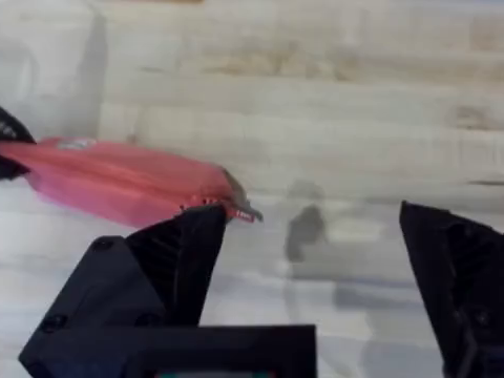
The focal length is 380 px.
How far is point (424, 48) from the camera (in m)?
0.43
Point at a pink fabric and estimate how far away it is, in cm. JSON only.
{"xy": [131, 184], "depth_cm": 35.2}
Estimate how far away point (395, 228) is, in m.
0.42
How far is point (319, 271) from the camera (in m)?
0.42
